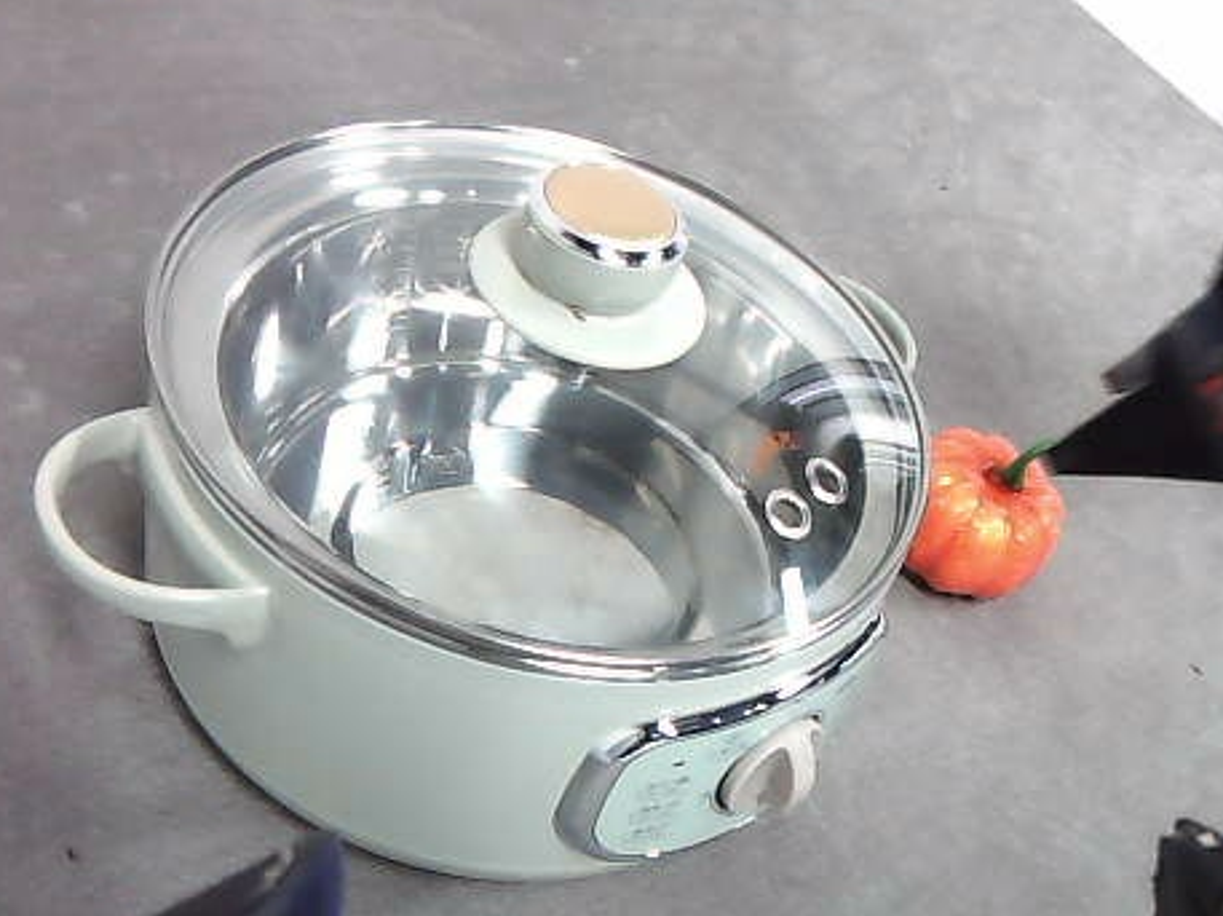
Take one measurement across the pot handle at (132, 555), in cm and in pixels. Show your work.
Real size ~ 3.5 cm
Opposite edges: (83, 588), (198, 514)
Size in the image = sqrt((198 - 83)**2 + (588 - 514)**2) = 137 px
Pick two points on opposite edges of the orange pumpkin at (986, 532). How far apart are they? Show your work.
Real size ~ 7.5 cm
Opposite edges: (971, 595), (1008, 442)
Size in the image = sqrt((1008 - 971)**2 + (595 - 442)**2) = 157 px
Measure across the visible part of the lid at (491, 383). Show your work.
Real size ~ 23.4 cm
Opposite edges: (163, 254), (905, 547)
Size in the image = sqrt((905 - 163)**2 + (547 - 254)**2) = 798 px
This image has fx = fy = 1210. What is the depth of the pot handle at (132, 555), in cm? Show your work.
Depth = focal length * real size / size in the image = 1210 * 3.5 / 137 = 30.9 cm
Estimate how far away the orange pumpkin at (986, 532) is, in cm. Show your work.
Depth = focal length * real size / size in the image = 1210 * 7.5 / 157 = 57.8 cm
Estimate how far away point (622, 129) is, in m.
0.736
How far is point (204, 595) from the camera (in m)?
0.311
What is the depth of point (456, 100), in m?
0.701
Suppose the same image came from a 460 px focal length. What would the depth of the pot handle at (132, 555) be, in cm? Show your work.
Depth = focal length * real size / size in the image = 460 * 3.5 / 137 = 11.8 cm
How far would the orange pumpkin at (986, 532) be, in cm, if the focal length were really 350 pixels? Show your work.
Depth = focal length * real size / size in the image = 350 * 7.5 / 157 = 16.7 cm
